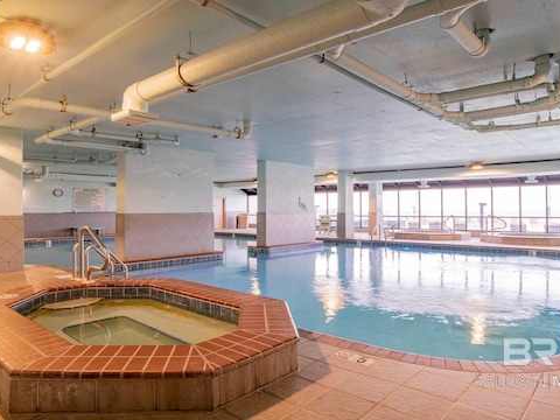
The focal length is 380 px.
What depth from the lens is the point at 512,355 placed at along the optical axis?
12.3 ft

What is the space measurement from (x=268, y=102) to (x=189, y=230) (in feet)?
15.7

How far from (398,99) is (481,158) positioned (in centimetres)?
766

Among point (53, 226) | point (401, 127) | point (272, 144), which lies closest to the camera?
point (401, 127)

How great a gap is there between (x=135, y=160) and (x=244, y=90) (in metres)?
4.27

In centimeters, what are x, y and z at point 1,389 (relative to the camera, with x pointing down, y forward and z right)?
(99, 198, -154)

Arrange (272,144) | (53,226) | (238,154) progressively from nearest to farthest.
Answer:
1. (272,144)
2. (238,154)
3. (53,226)

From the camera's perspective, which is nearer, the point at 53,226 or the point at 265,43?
the point at 265,43

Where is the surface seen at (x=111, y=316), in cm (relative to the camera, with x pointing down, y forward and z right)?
(113, 389, -179)

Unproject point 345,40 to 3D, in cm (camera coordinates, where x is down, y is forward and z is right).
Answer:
(-108, 243, 41)

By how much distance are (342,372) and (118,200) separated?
22.2 ft

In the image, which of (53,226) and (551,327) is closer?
(551,327)

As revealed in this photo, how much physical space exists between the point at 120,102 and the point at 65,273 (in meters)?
3.14

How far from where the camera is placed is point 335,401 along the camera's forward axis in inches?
84.1

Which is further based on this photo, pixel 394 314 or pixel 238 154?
pixel 238 154

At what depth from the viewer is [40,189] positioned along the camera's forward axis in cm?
1366

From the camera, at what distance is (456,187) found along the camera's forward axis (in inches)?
710

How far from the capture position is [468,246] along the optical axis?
38.8 feet

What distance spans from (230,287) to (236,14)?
4877mm

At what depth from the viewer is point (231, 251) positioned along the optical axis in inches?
463

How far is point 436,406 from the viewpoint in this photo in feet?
6.94

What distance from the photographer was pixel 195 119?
5.87 m

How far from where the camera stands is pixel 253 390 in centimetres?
222
